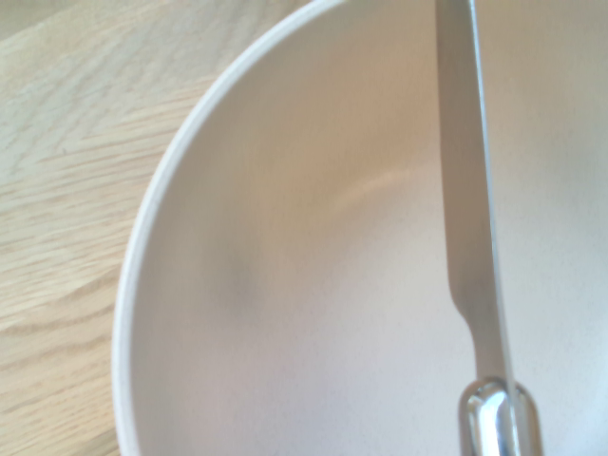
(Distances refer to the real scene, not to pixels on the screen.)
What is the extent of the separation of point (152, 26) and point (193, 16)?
0.051 feet

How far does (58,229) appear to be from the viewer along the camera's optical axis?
0.654ft

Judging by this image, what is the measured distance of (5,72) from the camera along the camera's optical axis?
0.21 m

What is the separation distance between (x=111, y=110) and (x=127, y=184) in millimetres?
28

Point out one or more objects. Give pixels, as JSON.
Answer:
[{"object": "knife", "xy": [465, 190]}]

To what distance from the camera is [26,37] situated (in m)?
0.21

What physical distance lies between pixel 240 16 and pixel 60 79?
7.0 cm

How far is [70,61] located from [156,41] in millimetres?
31

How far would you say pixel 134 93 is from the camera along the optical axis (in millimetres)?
211

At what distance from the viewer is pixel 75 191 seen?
0.664ft

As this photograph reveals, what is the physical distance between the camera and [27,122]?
20.5 cm

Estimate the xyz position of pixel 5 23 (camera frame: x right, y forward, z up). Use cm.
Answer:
(-10.9, 21.1, 7.3)

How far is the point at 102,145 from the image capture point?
0.21 m

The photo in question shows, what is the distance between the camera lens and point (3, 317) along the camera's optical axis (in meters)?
0.19

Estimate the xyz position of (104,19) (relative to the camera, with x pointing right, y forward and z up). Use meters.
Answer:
(-0.074, 0.215, 0.075)
